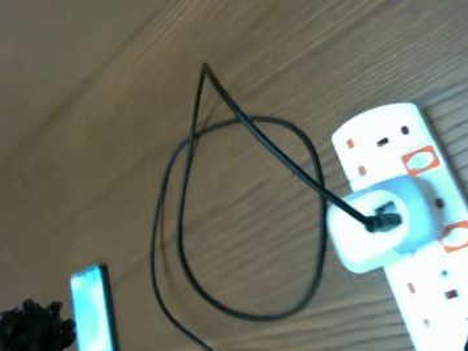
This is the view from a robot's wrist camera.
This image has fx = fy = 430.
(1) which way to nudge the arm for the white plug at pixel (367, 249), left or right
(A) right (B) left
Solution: (A) right
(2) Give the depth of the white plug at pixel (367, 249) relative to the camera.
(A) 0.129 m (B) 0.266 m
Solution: (B) 0.266 m
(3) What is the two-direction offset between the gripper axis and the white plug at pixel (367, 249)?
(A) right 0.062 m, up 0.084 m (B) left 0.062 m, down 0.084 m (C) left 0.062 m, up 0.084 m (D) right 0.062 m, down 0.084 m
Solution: (D) right 0.062 m, down 0.084 m
